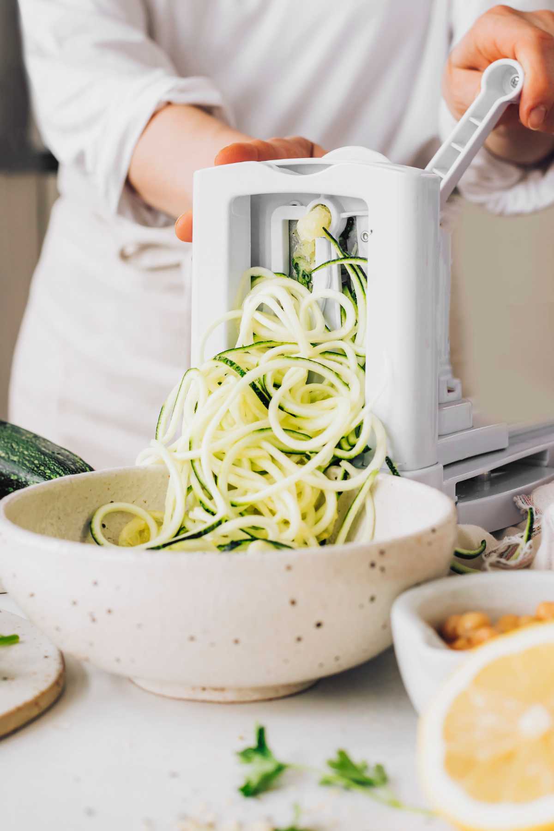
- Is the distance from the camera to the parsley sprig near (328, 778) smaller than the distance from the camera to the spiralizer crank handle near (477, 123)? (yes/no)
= Yes
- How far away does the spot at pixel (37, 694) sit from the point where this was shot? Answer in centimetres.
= 55.3
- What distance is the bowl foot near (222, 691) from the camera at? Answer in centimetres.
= 55.8
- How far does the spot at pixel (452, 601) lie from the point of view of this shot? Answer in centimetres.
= 53.4
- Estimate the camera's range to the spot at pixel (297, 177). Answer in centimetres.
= 65.4
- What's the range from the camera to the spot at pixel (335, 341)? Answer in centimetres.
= 66.1
